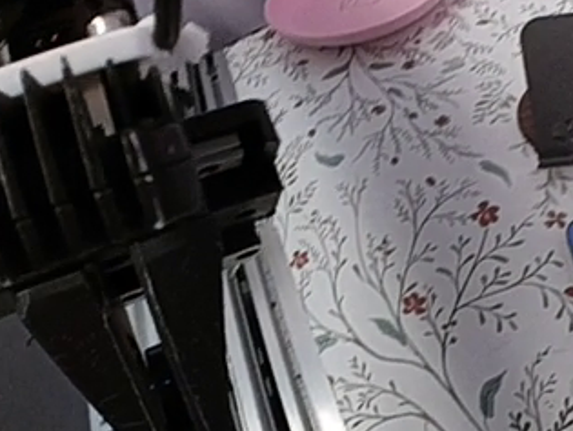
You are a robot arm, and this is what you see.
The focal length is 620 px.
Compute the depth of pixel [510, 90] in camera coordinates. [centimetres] about 44.6 centimetres
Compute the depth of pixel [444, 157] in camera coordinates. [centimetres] about 42.9 centimetres
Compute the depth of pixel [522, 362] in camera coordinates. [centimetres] about 31.3 centimetres
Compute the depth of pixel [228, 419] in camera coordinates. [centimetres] about 14.9 centimetres
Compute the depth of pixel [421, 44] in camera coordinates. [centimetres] about 52.2 centimetres
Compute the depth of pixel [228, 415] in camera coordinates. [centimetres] about 14.9 centimetres
